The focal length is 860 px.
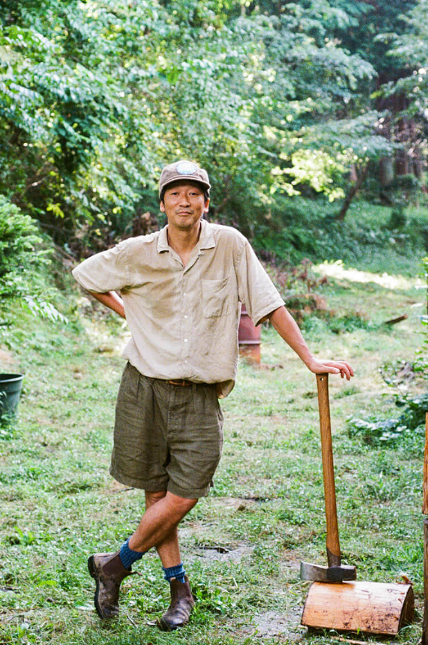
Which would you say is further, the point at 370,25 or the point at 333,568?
the point at 370,25

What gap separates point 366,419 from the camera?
8.12 meters

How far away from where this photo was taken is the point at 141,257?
13.1 feet

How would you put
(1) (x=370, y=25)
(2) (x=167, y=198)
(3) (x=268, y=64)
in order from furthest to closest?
(1) (x=370, y=25)
(3) (x=268, y=64)
(2) (x=167, y=198)

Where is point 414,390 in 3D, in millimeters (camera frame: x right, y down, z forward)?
(2063, 701, 8939)

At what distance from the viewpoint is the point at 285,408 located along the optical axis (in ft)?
29.8

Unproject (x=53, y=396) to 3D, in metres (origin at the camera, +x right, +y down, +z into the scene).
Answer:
(-1.73, 0.79, 9.33)

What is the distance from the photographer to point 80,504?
233 inches

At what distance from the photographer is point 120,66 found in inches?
508

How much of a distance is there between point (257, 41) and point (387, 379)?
482 inches

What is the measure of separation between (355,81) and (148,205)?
27.6 feet

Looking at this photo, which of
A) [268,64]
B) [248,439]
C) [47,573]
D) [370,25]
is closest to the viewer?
[47,573]

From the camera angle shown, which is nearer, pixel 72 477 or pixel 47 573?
pixel 47 573

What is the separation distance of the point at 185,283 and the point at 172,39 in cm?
1201

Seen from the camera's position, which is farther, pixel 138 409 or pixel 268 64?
pixel 268 64

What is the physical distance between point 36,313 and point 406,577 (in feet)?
15.7

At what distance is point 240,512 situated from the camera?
19.1 feet

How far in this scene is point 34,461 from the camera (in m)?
6.91

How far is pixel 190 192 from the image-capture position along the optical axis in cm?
389

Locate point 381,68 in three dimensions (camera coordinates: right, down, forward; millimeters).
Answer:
(5283, -8021, 26901)

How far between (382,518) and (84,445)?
295cm

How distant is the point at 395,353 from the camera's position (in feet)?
40.0

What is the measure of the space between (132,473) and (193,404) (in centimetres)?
45
